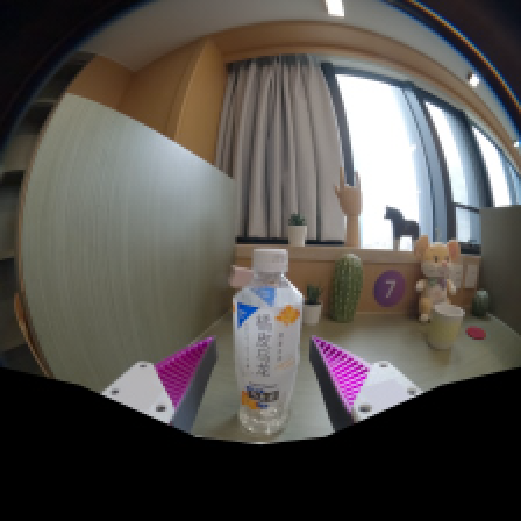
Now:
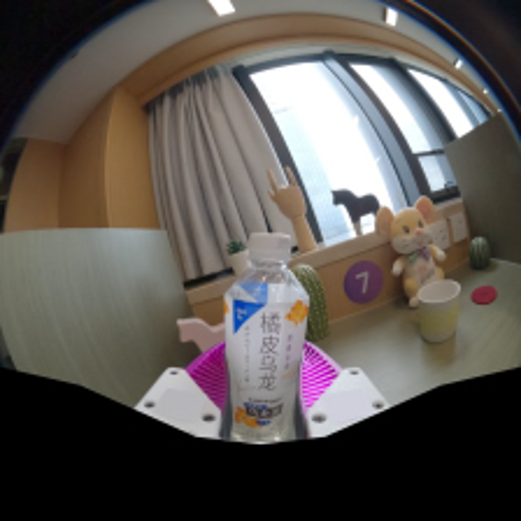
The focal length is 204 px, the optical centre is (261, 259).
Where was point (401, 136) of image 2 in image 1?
[448, 182]
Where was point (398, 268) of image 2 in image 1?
[421, 286]
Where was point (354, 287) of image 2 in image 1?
[382, 290]
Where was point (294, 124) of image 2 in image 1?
[361, 134]
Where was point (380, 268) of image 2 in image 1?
[405, 282]
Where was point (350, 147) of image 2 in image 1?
[402, 174]
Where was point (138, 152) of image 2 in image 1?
[213, 103]
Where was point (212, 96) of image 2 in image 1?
[299, 81]
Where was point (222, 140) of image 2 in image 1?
[299, 124]
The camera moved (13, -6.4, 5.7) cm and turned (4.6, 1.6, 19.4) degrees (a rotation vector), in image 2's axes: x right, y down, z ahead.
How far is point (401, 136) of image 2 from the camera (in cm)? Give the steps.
Match in image 1: (448, 182)
Lens distortion: too large to triangulate
Estimated depth ≈ 83.7 cm
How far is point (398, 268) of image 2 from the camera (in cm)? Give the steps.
Match in image 1: (421, 286)
Lens distortion: too large to triangulate
Estimated depth ≈ 40.3 cm
